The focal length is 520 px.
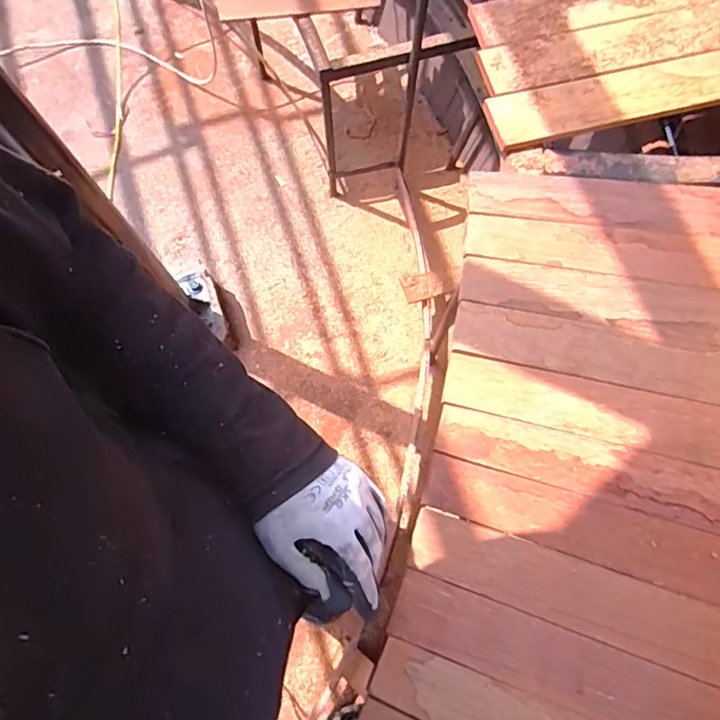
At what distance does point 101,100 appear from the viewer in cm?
159.7

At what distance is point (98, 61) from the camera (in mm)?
1634

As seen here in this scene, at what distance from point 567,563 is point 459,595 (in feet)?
0.321

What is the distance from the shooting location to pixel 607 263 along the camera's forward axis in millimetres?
535

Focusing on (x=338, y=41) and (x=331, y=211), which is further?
(x=338, y=41)

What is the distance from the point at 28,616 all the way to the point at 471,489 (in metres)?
0.375

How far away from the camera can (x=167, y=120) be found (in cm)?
157.3

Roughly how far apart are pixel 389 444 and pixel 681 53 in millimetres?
938

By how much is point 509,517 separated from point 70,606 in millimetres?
377

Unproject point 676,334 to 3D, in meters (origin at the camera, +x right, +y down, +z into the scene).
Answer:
(0.313, -0.026, 0.517)

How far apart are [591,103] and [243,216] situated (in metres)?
1.081

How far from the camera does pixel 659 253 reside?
1.780 feet

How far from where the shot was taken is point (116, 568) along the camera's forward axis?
7.37 inches

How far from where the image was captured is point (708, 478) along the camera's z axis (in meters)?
0.477

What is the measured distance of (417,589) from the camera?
44.4 centimetres

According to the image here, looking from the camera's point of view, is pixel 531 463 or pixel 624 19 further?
pixel 624 19

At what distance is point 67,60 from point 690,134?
5.695 ft

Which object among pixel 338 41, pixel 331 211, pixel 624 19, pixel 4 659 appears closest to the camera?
pixel 4 659

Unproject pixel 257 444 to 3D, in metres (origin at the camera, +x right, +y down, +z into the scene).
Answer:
(-0.076, 0.062, 0.384)

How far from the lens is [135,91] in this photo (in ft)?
5.204

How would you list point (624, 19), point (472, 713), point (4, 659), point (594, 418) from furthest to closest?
1. point (624, 19)
2. point (594, 418)
3. point (472, 713)
4. point (4, 659)

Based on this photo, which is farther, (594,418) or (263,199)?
(263,199)

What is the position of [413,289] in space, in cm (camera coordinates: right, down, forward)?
(13.0, -17.1, 125.8)
